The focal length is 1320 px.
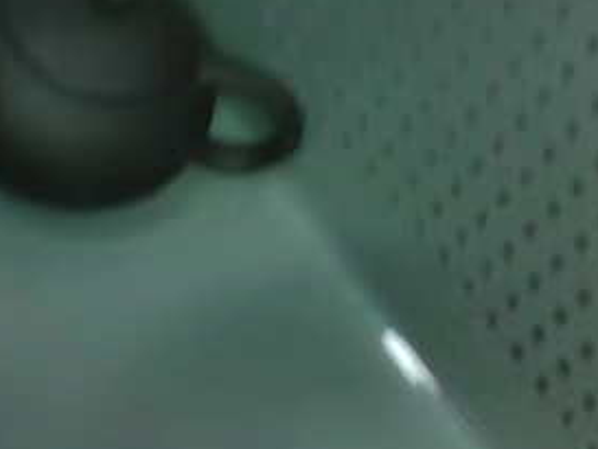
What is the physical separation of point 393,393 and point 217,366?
0.051m

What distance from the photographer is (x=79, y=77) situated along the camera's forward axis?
320 mm

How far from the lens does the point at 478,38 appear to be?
322 millimetres

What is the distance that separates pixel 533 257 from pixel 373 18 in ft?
0.237

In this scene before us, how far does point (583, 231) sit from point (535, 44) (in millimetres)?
46

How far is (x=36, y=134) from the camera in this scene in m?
0.322

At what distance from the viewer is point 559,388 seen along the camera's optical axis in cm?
34.8

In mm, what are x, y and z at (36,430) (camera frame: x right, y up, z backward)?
(-64, -50, -324)

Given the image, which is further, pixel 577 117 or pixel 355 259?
pixel 355 259

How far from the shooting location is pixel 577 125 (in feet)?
1.021

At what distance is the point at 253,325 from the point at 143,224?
41 millimetres

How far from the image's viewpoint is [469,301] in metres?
0.359

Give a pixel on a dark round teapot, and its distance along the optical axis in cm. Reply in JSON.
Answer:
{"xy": [77, 79], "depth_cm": 31.9}

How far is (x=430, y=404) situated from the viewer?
0.374 metres

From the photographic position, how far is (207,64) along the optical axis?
1.124 feet

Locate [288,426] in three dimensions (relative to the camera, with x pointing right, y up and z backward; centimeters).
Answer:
(-0.3, -5.2, -35.3)

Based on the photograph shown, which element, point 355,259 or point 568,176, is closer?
point 568,176
